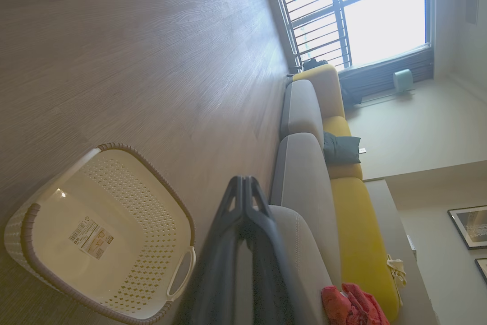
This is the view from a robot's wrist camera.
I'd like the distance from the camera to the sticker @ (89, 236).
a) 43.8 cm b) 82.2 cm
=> a
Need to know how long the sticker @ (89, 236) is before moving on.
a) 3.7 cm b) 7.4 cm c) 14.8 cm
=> b
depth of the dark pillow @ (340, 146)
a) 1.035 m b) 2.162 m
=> b
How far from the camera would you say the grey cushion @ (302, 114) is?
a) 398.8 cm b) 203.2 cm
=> b
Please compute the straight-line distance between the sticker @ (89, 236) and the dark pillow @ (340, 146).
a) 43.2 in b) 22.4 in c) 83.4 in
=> c
